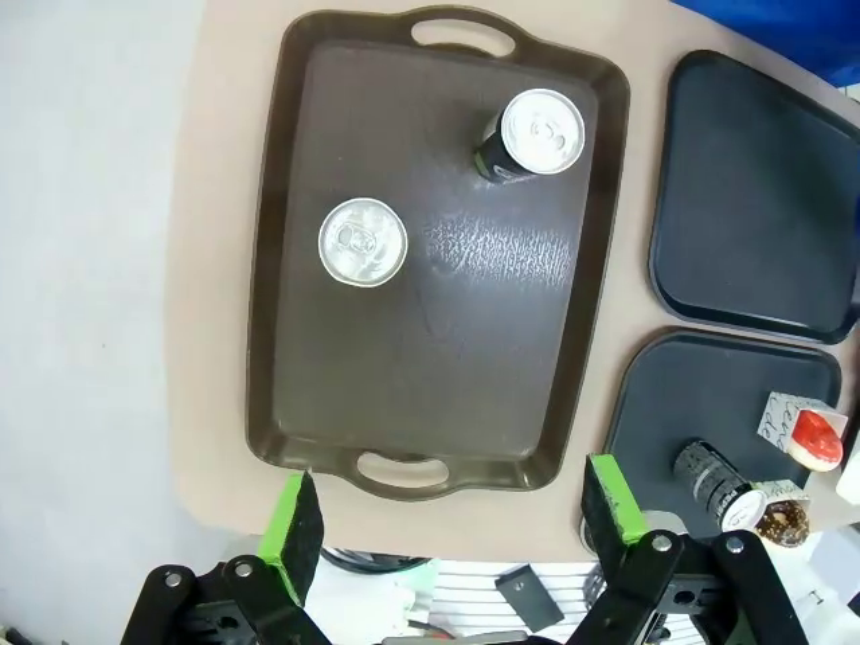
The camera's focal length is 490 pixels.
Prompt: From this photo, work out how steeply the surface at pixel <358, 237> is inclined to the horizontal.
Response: 2 deg

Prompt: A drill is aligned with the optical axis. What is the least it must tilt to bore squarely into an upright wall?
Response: 76 deg

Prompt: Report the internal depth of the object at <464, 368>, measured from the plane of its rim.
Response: 2cm

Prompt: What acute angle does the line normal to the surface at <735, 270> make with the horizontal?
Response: 90 deg

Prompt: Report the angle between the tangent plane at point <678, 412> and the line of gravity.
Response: 89 deg

